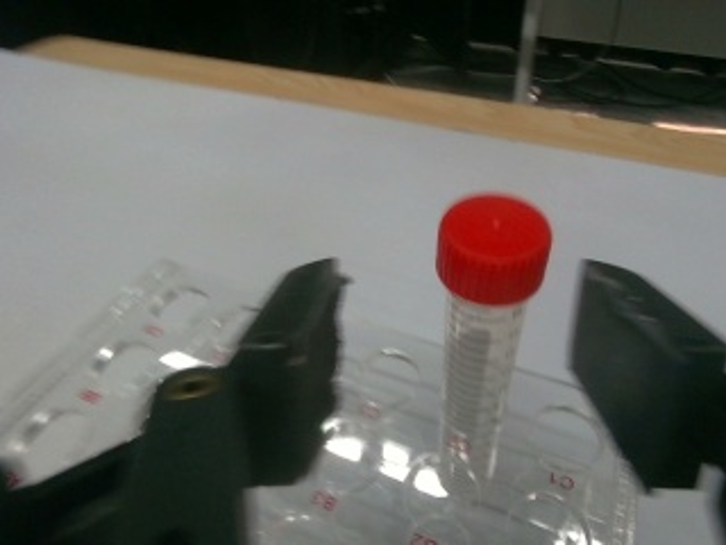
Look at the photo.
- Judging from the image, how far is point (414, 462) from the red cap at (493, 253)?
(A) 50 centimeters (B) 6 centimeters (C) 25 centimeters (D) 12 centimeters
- D
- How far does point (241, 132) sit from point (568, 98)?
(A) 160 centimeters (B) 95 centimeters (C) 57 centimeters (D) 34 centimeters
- A
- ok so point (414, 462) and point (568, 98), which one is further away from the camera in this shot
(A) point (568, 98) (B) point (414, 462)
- A
